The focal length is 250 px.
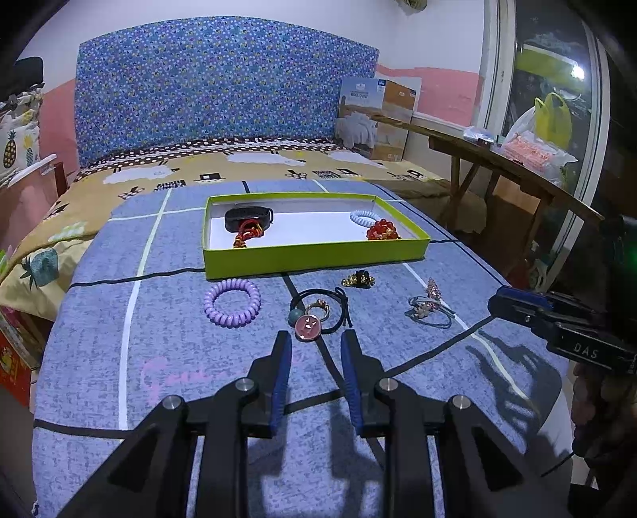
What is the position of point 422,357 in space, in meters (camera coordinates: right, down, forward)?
(0.092, 0.071, 0.186)

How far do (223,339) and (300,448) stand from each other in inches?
3.96

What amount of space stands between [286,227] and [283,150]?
107.9 cm

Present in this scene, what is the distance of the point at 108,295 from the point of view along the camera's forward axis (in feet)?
0.59

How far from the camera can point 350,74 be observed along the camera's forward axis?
126.0cm

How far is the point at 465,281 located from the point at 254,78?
4.889 feet

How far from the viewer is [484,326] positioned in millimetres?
225

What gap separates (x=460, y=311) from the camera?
241mm

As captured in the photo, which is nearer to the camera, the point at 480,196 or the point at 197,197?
the point at 197,197

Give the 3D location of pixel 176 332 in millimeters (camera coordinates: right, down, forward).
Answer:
(-112, 47, 172)

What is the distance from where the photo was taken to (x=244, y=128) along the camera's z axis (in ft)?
4.08

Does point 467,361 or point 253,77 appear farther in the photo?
point 253,77

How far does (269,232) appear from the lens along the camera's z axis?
0.32 meters

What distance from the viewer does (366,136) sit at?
4.185 feet

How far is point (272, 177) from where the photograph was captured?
757 millimetres

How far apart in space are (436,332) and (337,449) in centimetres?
14.7

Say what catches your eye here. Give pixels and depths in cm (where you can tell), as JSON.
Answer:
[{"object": "white coil tie", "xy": [364, 216]}, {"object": "blue patterned headboard", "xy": [219, 99], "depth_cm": 105.4}, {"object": "wooden table", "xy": [497, 159], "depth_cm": 39.4}, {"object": "purple coil tie", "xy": [232, 301]}, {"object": "green tray", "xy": [314, 259], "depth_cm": 25.5}, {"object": "black-gold clip", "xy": [358, 279], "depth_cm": 25.1}]

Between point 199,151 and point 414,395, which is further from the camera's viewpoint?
point 199,151
